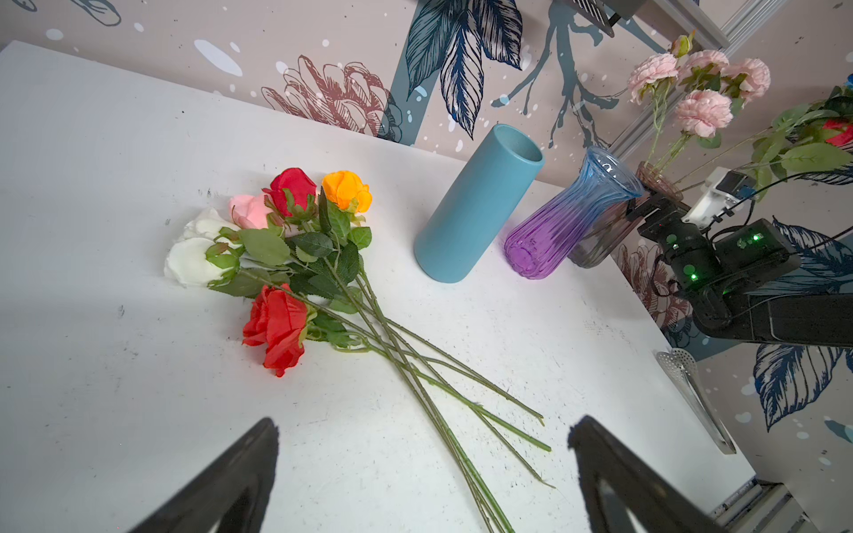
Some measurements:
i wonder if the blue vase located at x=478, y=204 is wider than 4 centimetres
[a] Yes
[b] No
a
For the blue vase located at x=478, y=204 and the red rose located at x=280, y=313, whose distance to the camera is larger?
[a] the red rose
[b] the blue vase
b
